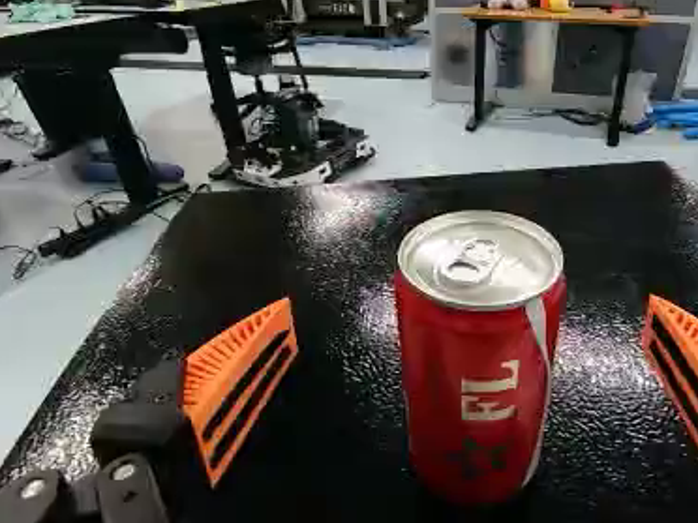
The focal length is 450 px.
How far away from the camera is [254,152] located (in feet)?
7.568

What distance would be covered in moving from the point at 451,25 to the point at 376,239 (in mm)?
3080

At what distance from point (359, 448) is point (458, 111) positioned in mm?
3129

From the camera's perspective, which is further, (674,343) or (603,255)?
(603,255)

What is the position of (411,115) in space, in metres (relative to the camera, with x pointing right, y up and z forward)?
(0.425, 1.014, 3.027)

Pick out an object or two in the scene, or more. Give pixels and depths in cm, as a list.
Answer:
- can (483, 394): 14.6 cm

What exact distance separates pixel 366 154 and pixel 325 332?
2199 mm

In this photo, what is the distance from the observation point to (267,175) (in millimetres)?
2176

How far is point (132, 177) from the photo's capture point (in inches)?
80.06

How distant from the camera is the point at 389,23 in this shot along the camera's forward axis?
5153 mm

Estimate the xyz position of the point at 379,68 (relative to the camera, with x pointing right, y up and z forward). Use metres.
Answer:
(0.275, 1.802, 4.094)

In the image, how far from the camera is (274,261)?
1.098ft

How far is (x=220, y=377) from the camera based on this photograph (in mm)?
150

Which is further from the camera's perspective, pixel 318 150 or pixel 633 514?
pixel 318 150

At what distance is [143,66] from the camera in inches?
190.18

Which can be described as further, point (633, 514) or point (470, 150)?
point (470, 150)

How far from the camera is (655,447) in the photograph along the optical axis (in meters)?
0.182

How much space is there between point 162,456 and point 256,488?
0.090m
